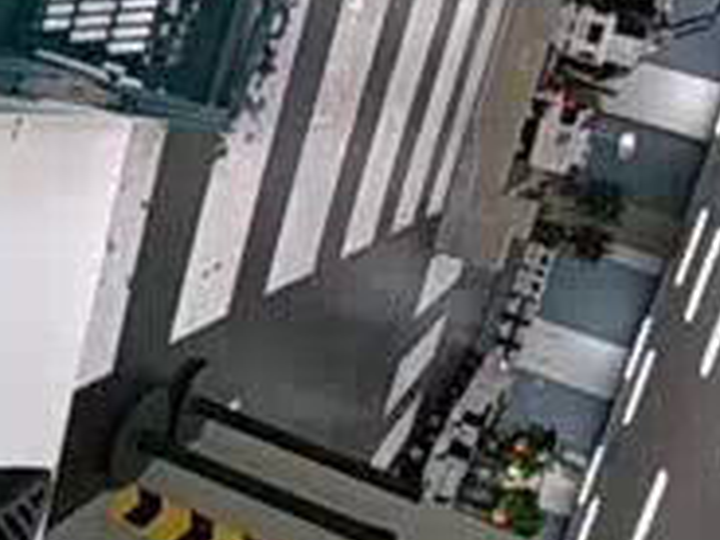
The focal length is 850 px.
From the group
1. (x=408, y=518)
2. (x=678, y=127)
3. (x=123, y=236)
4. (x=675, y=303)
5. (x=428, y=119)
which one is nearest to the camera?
(x=123, y=236)

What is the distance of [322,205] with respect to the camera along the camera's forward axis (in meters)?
3.75

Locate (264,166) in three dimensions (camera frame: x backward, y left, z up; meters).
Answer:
(-2.968, 0.334, 0.366)

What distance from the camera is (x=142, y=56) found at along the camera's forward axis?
514 millimetres

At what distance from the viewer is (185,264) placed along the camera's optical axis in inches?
105.28

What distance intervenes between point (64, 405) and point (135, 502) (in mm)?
2125

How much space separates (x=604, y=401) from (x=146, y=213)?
14.38 m

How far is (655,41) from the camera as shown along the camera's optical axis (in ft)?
33.91

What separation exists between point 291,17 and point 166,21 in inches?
91.90

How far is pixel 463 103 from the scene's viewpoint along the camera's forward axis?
19.566 ft

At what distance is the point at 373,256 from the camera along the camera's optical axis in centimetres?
502.2

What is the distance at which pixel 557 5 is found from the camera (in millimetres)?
7526

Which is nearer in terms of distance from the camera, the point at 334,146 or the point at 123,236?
the point at 123,236

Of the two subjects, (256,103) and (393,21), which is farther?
(393,21)

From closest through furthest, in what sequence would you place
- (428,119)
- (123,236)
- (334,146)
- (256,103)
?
(123,236) → (256,103) → (334,146) → (428,119)

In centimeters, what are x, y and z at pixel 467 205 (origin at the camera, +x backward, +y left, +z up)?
(-701.9, -89.4, 54.2)

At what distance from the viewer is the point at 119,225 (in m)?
2.21

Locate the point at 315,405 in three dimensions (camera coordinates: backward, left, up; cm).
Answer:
(-491.7, 25.5, -76.8)

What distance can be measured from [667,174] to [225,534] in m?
13.82

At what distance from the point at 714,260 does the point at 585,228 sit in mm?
4984

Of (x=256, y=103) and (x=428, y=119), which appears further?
(x=428, y=119)

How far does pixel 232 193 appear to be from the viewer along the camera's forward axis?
282.0 cm

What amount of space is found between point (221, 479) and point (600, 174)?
45.077ft
